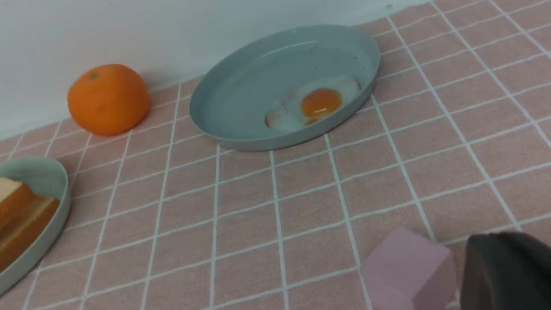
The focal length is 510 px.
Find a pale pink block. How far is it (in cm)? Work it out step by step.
Position in the image: (408, 278)
Edge pixels: (370, 254), (450, 300)
Span in pixels = sqrt((450 - 370)^2 + (300 - 254)^2) = 92 px
Actual span: about 5.0 cm
Depth = focal length * actual span / span in pixels = 510 * 5.0 / 92 = 27.7 cm
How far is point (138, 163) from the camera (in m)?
0.474
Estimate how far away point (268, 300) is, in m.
0.313
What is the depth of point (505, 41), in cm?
44.9
